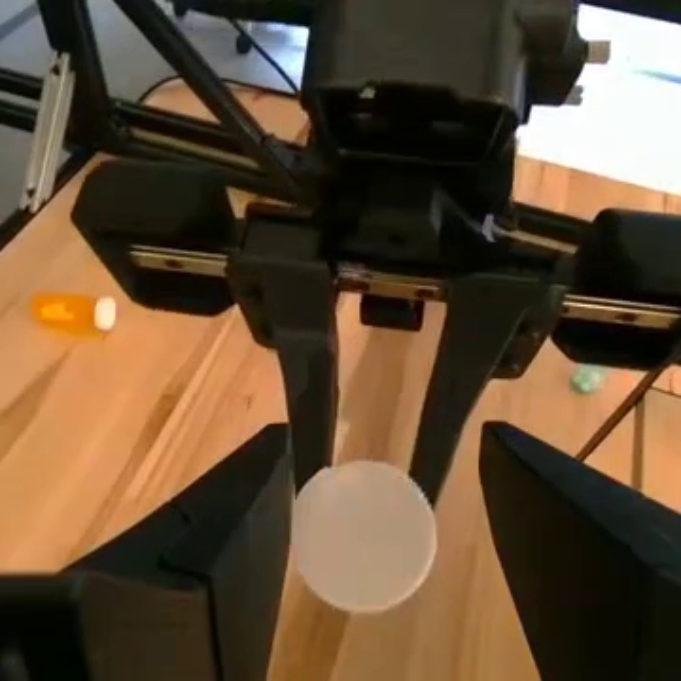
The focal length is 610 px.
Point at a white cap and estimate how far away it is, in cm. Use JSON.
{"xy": [362, 540], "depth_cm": 11.2}
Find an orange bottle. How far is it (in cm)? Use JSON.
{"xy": [72, 313], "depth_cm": 51.0}
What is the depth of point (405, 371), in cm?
51.1
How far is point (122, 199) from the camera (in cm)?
17.1
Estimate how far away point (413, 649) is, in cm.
38.2
